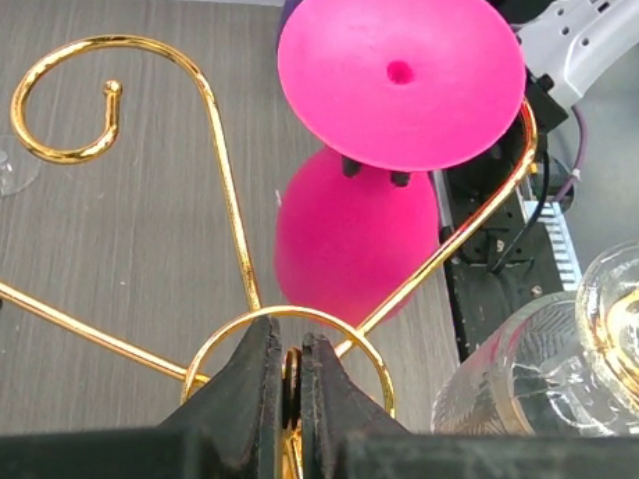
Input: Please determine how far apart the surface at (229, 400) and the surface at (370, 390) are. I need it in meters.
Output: ~0.416m
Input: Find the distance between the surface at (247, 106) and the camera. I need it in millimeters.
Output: ~641mm
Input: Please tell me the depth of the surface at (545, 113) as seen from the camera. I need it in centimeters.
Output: ~48.9cm
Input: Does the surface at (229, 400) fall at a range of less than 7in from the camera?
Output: Yes
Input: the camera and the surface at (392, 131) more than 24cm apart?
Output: No
